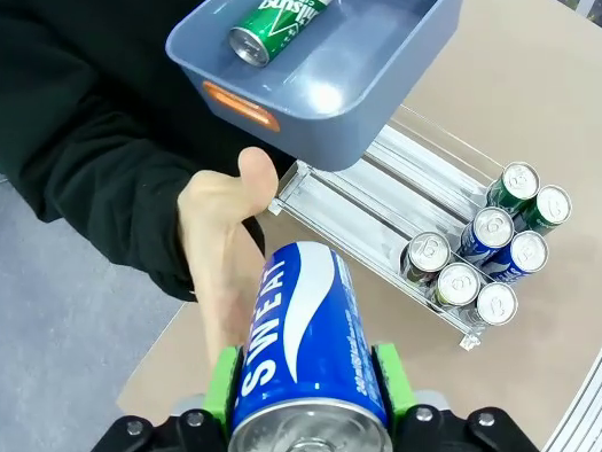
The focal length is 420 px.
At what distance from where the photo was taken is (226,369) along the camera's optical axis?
0.423 ft

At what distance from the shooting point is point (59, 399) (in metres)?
1.51

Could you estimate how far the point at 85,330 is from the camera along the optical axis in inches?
62.56

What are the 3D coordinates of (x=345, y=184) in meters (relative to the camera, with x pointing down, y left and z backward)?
(-0.067, -0.071, -0.653)

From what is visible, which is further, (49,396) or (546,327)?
(49,396)

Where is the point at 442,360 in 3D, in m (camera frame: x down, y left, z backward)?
(0.197, -0.206, -0.558)

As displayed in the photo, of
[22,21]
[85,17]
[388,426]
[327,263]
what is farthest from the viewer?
[85,17]

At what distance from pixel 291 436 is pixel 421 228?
542mm

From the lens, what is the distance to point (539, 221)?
465 mm

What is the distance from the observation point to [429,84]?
0.69 metres

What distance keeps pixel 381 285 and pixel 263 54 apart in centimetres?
37.0

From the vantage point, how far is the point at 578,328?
0.53 metres

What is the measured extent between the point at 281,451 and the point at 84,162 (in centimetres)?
38.9

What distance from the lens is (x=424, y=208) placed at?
62.1 cm

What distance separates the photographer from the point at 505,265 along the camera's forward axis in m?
0.48

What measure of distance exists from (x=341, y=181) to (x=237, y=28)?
1.080 feet

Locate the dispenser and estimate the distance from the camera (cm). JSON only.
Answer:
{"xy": [366, 217], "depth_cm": 63.1}

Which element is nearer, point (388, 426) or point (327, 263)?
point (388, 426)
